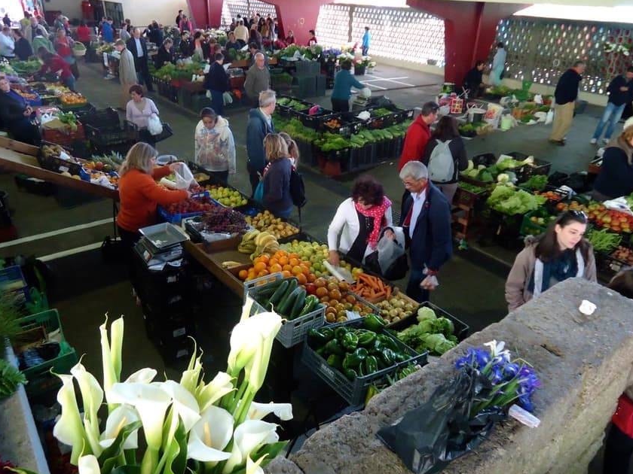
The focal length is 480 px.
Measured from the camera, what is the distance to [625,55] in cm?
1328

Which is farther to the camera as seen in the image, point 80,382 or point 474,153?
point 474,153

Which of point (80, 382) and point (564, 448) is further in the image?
point (564, 448)

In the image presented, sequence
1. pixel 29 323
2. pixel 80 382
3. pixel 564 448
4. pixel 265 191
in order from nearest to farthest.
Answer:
pixel 80 382, pixel 564 448, pixel 29 323, pixel 265 191

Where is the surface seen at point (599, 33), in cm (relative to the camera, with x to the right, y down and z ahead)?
(813, -586, 1383)

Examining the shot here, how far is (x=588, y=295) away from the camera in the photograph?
8.87 feet

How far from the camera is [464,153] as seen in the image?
5845 mm

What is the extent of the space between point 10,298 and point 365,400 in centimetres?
269

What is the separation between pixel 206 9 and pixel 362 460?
2194 centimetres

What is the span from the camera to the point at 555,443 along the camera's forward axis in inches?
88.7

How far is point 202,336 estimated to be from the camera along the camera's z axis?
16.3 ft

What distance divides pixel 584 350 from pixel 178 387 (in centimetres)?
201

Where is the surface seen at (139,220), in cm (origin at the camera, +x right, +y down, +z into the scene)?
(-183, -17, 491)

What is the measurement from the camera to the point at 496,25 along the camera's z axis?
1449 cm

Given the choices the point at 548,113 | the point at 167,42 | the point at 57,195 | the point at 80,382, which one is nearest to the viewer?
the point at 80,382

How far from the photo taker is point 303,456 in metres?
1.68

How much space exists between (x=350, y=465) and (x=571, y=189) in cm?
677

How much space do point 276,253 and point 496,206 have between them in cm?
352

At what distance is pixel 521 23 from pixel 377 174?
9.78m

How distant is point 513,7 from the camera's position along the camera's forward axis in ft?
47.8

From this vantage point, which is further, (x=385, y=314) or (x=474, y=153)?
(x=474, y=153)

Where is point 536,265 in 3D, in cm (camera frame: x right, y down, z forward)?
(169, 22, 367)

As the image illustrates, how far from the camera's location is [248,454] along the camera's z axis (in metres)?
1.13
